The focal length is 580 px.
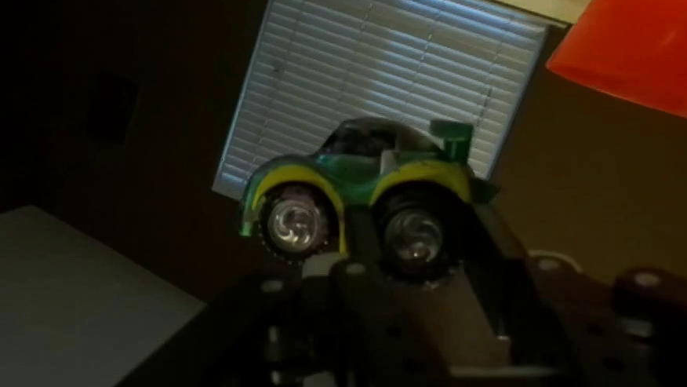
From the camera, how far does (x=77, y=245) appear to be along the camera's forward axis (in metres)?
2.600

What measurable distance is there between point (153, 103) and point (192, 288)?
85.7 centimetres

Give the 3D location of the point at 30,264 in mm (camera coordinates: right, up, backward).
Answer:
(-1309, -299, -2364)

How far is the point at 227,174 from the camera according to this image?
2.460 m

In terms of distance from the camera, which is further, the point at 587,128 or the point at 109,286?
the point at 109,286

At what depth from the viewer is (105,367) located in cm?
206.9

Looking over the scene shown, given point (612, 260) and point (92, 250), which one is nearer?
point (612, 260)

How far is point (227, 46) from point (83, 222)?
1120 mm

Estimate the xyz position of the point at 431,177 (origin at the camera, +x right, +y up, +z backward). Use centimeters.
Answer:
(2.4, 0.5, -16.2)

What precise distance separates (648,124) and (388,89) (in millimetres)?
928

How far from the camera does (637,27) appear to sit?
24.8 cm

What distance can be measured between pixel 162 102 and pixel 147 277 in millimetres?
798

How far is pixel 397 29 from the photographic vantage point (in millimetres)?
2184

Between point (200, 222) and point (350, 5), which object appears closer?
point (350, 5)

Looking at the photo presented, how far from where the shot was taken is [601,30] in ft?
0.861

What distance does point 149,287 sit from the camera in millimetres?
2553

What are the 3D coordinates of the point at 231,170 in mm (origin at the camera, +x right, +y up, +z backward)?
(-482, 98, -2453)

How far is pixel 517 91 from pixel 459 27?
31.6cm

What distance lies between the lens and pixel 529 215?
7.313 feet

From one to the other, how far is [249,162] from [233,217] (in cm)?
26.3

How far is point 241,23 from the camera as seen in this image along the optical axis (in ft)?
7.605
